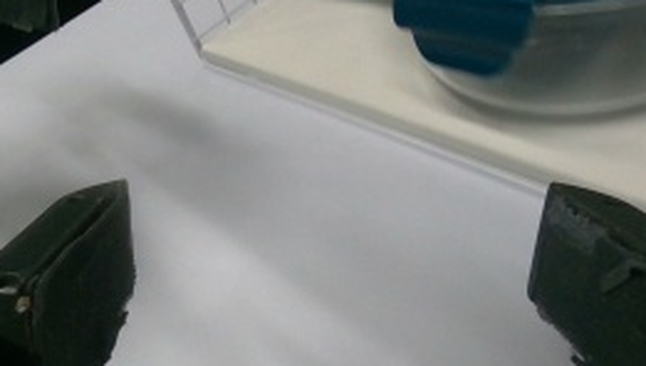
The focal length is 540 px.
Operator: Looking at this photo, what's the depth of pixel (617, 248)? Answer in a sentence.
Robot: The distance between the lens and pixel (617, 248) is 7.9 centimeters.
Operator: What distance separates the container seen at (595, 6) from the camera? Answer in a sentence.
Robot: The camera is separated from the container seen at (595, 6) by 16.5 centimeters.
